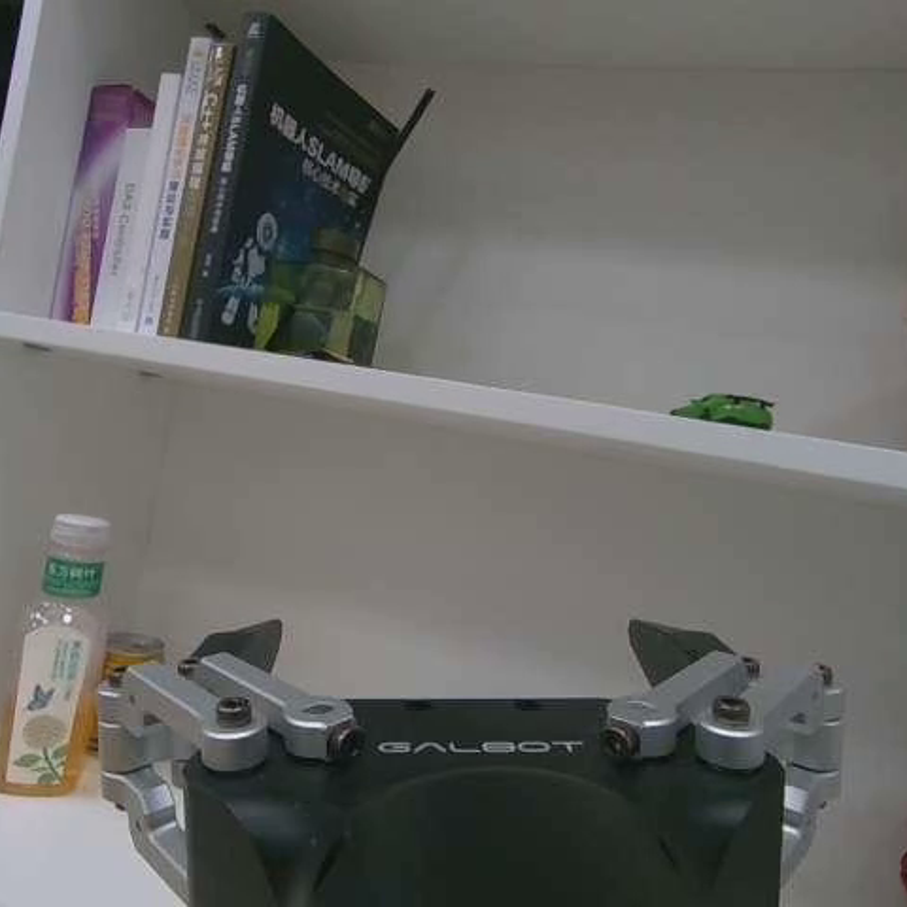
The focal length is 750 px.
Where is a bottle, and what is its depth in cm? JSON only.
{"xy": [44, 732], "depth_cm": 53.5}
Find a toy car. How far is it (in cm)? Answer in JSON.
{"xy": [715, 407], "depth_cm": 43.2}
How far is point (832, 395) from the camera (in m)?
0.59
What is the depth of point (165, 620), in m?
0.78
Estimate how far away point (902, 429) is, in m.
0.57
